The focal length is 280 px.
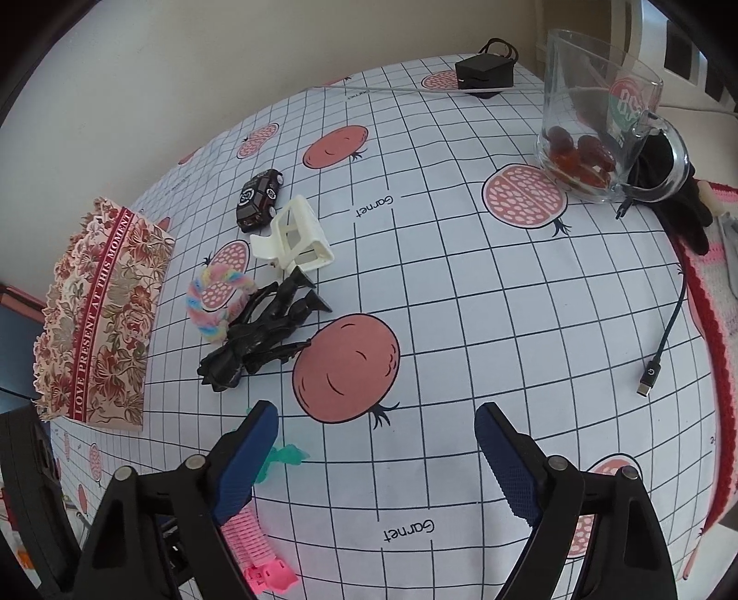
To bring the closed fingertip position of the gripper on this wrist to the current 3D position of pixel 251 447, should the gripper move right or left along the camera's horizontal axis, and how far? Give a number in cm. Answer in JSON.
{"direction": "left", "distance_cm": 4.2}

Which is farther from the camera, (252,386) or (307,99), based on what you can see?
(307,99)

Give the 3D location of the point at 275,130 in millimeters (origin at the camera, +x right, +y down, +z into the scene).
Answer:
(-131, -260, 295)

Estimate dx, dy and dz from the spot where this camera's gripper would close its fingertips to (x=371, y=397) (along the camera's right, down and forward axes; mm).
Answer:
(-2, 5, 31)

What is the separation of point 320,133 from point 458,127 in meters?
0.150

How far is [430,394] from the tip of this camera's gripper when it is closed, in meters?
0.037

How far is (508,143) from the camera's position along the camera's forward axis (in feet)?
0.615

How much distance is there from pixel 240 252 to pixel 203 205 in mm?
137

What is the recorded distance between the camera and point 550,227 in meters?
0.157

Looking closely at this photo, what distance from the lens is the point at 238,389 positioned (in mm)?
188

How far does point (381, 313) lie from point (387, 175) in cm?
12.1

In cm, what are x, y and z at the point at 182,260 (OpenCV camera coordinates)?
(-21.5, -7.4, 26.1)

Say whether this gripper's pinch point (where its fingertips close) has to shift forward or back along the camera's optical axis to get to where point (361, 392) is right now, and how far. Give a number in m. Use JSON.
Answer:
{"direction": "forward", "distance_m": 0.033}

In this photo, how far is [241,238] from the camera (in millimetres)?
236

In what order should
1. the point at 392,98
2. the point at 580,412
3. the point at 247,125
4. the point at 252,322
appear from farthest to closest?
the point at 247,125
the point at 392,98
the point at 252,322
the point at 580,412

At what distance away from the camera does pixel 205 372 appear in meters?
0.169

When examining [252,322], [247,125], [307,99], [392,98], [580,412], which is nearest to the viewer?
[580,412]

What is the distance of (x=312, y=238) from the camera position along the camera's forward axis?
0.550 feet

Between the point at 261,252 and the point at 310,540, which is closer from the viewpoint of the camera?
the point at 310,540

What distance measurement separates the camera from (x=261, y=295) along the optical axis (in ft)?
0.601

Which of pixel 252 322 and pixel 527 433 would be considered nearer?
pixel 527 433

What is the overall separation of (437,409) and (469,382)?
23mm

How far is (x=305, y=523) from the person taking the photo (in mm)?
145

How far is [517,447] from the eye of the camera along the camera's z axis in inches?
2.99

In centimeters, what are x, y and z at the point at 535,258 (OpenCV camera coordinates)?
(10.3, -4.3, 15.6)

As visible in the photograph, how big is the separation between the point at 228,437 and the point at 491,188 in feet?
0.714

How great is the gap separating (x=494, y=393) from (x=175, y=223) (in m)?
0.411
